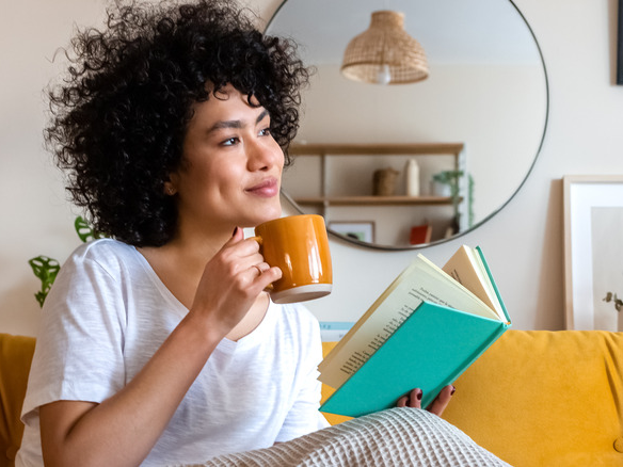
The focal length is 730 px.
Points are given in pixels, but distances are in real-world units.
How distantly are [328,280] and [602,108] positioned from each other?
137cm

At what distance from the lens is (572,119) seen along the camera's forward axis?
2.06 meters

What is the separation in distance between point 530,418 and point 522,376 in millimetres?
83

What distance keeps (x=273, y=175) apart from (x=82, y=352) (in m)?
0.40

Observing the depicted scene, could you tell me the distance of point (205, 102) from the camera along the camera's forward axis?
48.2 inches

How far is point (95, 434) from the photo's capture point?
93 cm

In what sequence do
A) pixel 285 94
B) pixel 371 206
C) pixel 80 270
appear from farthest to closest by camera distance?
pixel 371 206
pixel 285 94
pixel 80 270

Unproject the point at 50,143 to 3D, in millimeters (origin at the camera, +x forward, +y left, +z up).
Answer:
(1953, 703, 243)

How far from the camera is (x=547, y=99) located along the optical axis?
2.04m

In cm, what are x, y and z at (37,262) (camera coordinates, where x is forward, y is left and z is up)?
(212, 80, -9)

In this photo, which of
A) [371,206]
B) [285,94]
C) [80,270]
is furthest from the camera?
[371,206]

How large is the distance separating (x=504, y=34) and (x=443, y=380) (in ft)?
4.11

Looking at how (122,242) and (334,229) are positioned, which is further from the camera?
(334,229)

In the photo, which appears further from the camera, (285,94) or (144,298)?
(285,94)

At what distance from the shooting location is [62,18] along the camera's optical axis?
2.12 m

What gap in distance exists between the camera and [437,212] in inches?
79.7

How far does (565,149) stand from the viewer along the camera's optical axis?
2.06 m

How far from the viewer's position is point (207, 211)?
119 cm

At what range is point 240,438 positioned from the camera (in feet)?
3.88

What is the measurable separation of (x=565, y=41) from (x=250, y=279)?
4.91ft

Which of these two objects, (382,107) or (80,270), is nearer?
(80,270)

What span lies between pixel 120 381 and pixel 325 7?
1.35 metres

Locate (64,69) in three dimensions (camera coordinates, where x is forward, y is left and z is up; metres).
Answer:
(2.12, 0.72, 0.48)
